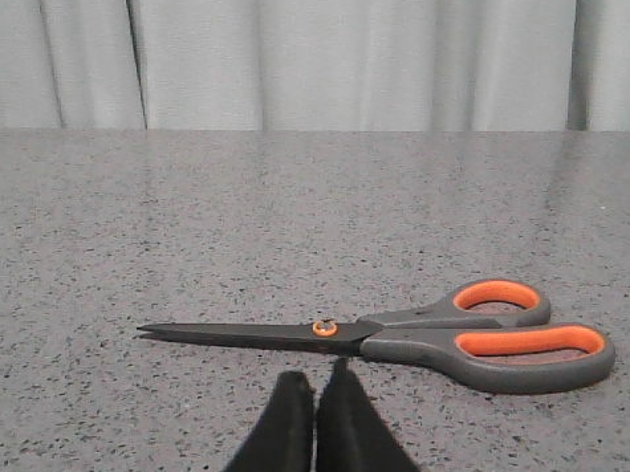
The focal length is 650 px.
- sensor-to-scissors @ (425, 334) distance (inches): 10.8
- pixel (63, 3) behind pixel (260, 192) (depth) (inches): 3.8
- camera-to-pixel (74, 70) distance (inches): 22.6
